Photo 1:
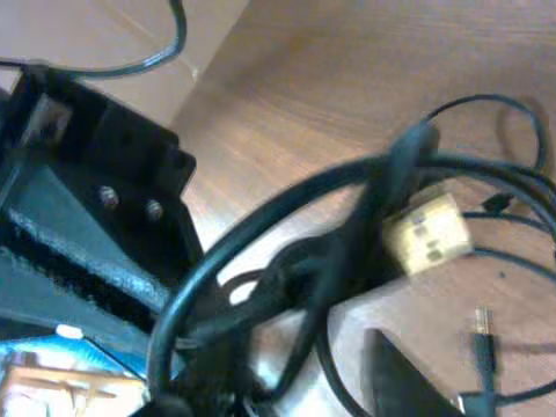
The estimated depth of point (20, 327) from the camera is 5.2 inches.
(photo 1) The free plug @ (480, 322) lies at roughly 12.1 inches from the camera.
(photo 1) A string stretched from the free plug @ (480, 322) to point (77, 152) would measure 12.6 inches.
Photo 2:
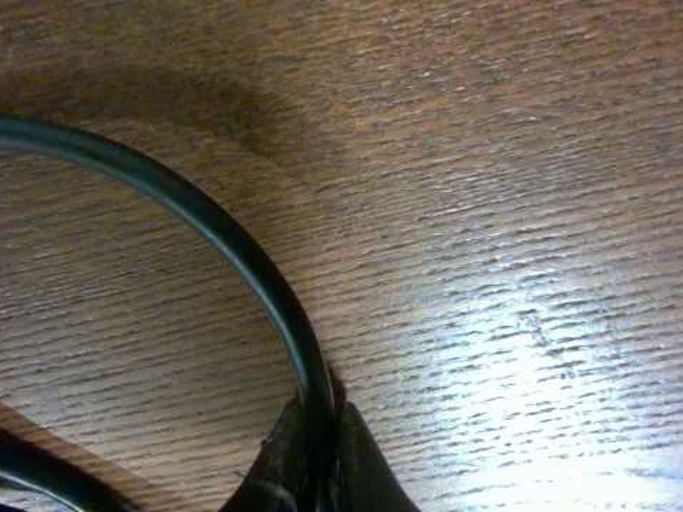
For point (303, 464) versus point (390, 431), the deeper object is point (390, 431).
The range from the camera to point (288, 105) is 3.2 inches.
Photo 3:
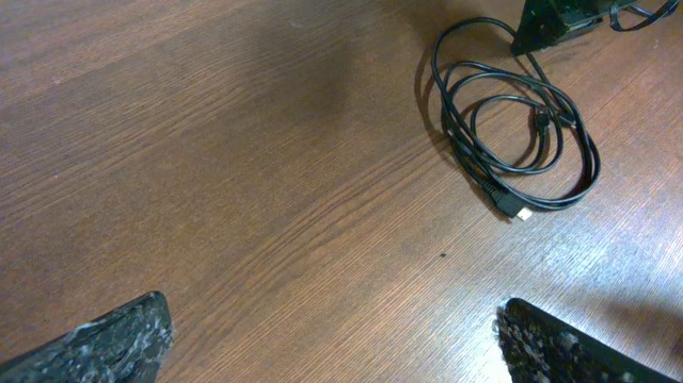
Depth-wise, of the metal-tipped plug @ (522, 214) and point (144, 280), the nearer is point (144, 280).
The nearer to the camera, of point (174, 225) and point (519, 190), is point (174, 225).
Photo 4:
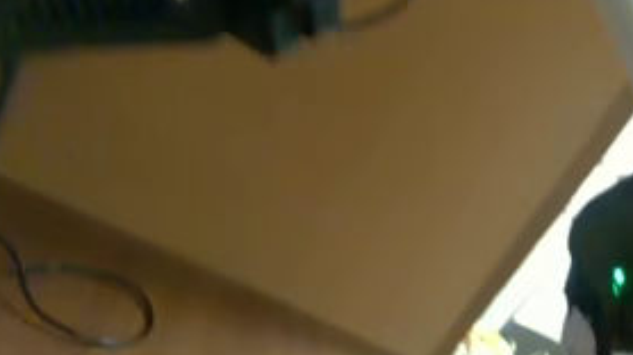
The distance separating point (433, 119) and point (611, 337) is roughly 22.6 inches.
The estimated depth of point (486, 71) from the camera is 34.5 inches.
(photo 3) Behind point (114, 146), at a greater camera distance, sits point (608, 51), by 6.5 inches.
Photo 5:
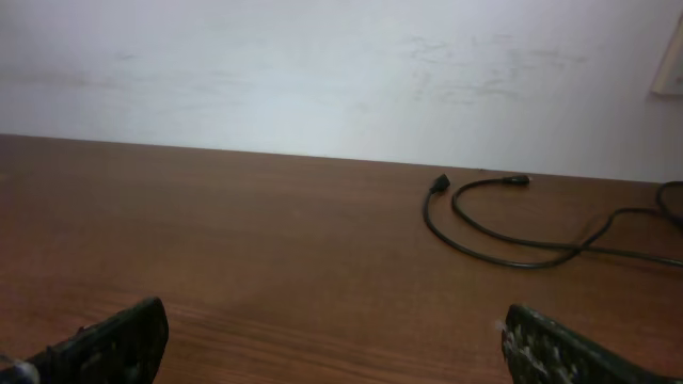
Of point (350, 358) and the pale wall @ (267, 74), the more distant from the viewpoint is the pale wall @ (267, 74).
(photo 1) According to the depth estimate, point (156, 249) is 5.3 inches from the camera.
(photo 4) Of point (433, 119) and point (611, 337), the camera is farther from point (433, 119).
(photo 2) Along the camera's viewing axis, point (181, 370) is 3.7 inches out.
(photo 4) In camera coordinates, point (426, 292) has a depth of 38.2 inches.
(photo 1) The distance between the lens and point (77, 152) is 5.9 inches.
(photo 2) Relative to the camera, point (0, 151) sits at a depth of 3.1 inches.
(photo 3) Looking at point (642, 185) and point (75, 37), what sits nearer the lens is point (75, 37).
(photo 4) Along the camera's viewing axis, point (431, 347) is 39.2 inches out.
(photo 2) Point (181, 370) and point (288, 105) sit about 2.3 inches from each other.
